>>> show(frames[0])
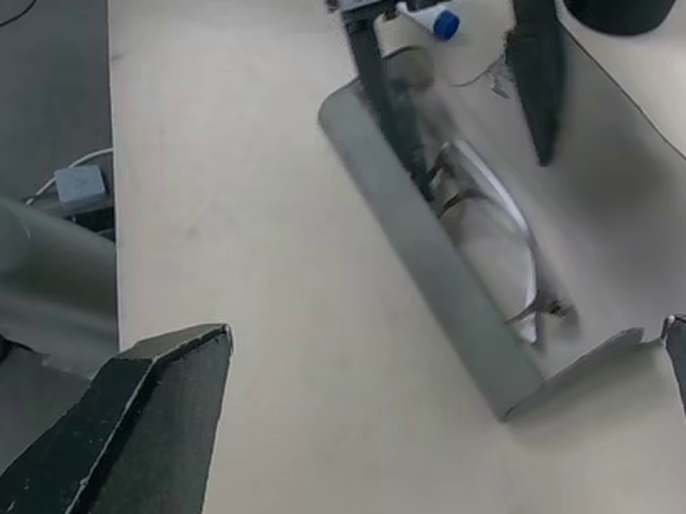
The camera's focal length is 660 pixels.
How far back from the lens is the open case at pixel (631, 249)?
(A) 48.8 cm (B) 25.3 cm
B
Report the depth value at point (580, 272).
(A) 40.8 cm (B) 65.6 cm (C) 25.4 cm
C
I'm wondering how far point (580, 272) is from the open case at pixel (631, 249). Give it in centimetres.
2.2 cm
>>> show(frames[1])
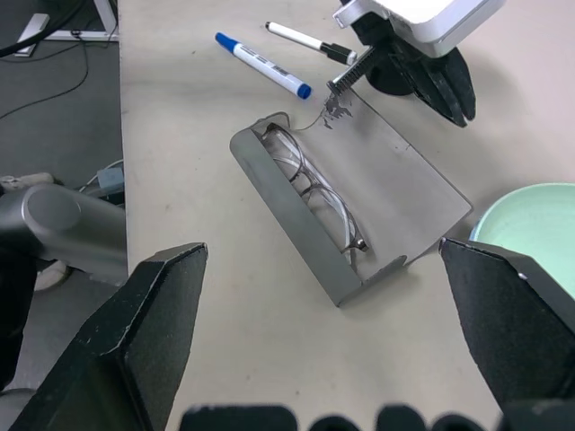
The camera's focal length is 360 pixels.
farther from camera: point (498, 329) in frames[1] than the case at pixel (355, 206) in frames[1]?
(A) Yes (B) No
B
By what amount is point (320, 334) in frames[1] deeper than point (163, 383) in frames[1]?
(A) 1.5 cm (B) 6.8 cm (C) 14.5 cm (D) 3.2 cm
C
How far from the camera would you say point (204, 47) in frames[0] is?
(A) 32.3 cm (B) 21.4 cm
A
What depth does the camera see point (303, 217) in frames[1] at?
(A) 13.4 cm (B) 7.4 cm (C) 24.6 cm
C
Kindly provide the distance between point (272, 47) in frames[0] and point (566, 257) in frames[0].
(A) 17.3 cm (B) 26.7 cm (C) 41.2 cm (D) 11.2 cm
A
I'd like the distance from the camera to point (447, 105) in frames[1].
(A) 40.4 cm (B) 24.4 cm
B
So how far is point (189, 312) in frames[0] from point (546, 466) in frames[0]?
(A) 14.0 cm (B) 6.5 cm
A
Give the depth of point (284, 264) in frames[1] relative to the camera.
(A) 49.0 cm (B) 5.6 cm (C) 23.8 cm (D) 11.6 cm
C
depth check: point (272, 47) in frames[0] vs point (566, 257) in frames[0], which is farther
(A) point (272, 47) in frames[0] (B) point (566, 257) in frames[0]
A
